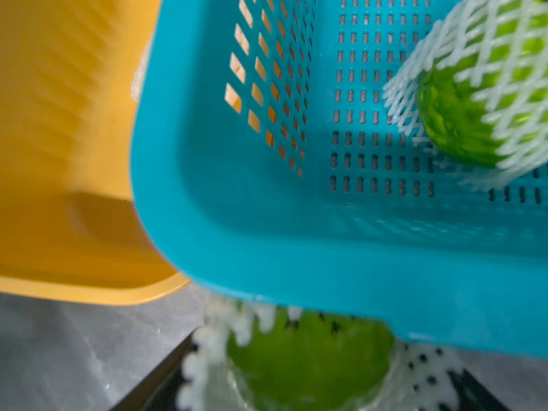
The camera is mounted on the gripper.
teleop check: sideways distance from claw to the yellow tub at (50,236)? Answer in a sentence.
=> The lateral shift required before the jaws line up with the yellow tub is 0.150m to the left.
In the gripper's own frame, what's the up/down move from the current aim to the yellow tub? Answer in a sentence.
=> The gripper's vertical error to the yellow tub, expressed in its own frame, is 0.010m up.
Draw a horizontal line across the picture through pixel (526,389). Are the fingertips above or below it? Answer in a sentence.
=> In the picture, the fingertips are above pixel (526,389).
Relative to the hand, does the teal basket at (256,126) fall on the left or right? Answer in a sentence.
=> In the photo, the teal basket at (256,126) is found to the left of the gripper.
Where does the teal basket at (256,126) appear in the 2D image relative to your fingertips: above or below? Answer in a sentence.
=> In the 2D image, the teal basket at (256,126) is above the fingertips.
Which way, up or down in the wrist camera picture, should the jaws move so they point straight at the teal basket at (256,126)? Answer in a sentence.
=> In the wrist camera image, pointing straight at the teal basket at (256,126) requires the gripper to move up.
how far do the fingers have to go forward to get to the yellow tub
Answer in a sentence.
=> The axial distance from the jaws to the yellow tub is 0.054m.
